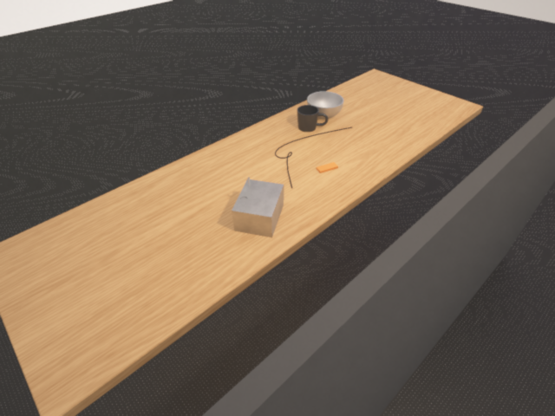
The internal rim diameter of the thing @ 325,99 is 12.0 cm.
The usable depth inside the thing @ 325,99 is 5.7 cm.
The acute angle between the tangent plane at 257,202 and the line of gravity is 90 degrees.
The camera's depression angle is 43 degrees.
